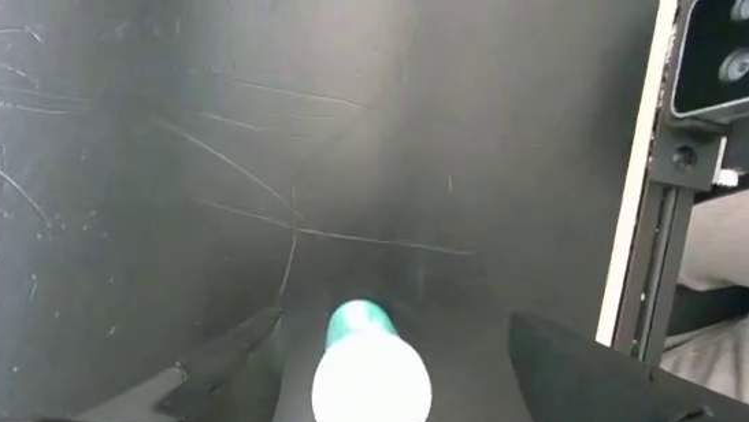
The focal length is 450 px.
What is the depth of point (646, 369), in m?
0.073
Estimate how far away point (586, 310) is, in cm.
16.6
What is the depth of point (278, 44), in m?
0.151
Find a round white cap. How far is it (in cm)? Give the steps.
Pixel: (371, 395)
Edge pixels: (312, 394), (430, 394)
Apparent size = 430 - 312 = 118 px
True size ≈ 2.7 cm
Depth = focal length × true size / apparent size = 450 × 2.7 / 118 = 10.3 cm
